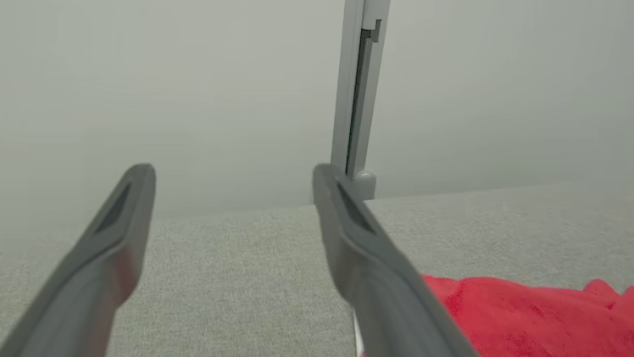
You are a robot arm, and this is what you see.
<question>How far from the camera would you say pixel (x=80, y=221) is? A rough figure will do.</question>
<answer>The camera is 66 centimeters from pixel (x=80, y=221).</answer>
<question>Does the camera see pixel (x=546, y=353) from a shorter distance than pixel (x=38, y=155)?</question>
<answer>yes</answer>
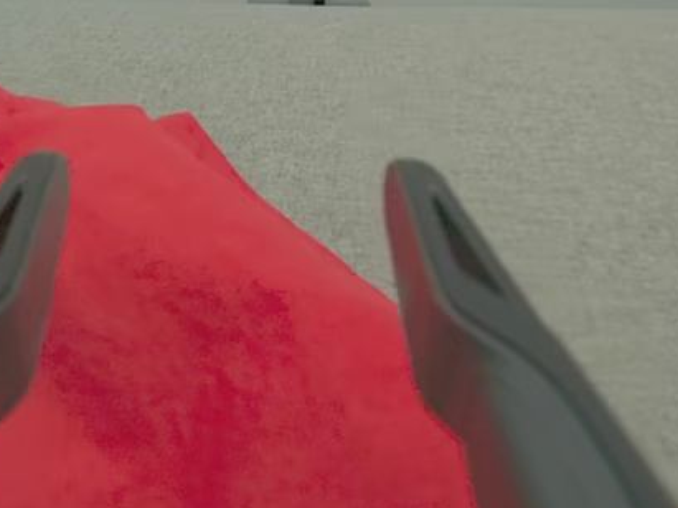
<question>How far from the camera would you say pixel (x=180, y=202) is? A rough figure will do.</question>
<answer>The camera is 21 centimeters from pixel (x=180, y=202).</answer>
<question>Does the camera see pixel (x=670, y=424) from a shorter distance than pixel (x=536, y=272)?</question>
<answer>yes</answer>
